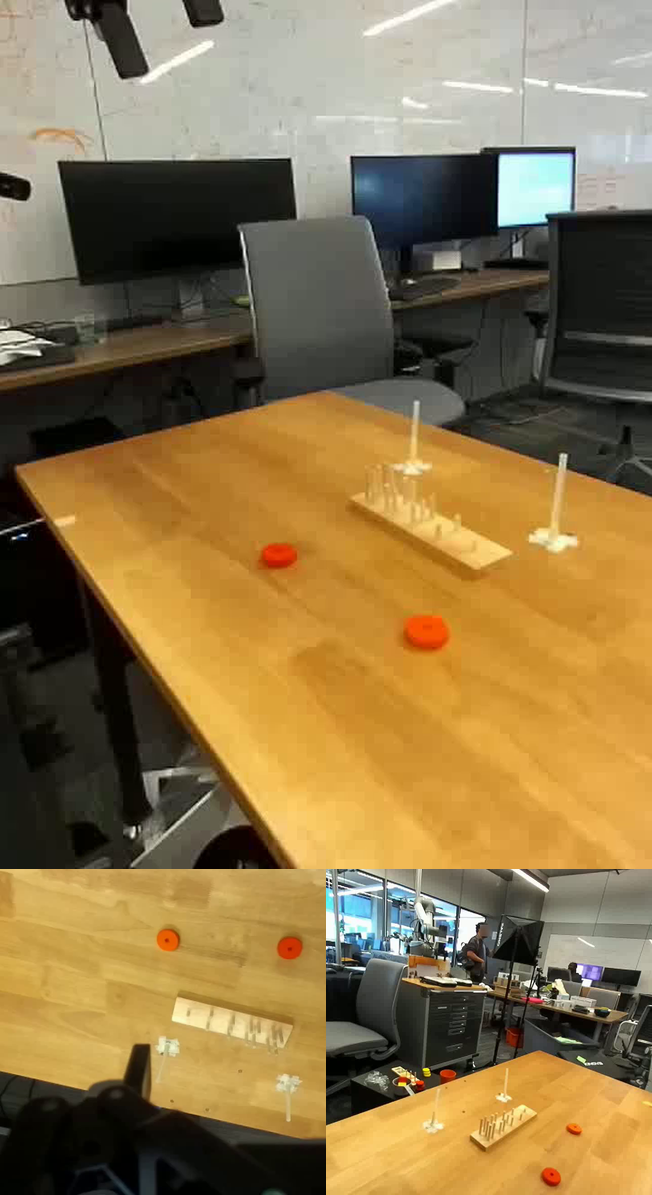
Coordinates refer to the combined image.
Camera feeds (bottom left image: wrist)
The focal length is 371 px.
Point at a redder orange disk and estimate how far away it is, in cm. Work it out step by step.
Pixel: (290, 948)
Endpoints: (277, 948), (302, 948)
Size in the image = 302 - 277 = 25 px
Physical size ≈ 3.9 cm
Depth = focal length * physical size / size in the image = 371 * 3.9 / 25 = 57.9 cm
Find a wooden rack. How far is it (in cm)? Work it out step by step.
Pixel: (199, 1014)
Endpoints: (173, 1010), (288, 1037)
Size in the image = sqrt((288 - 173)^2 + (1037 - 1010)^2) = 118 px
Physical size ≈ 21.5 cm
Depth = focal length * physical size / size in the image = 371 * 21.5 / 118 = 67.6 cm
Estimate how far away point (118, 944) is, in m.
0.637
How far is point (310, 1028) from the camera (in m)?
0.674
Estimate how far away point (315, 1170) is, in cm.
8.6
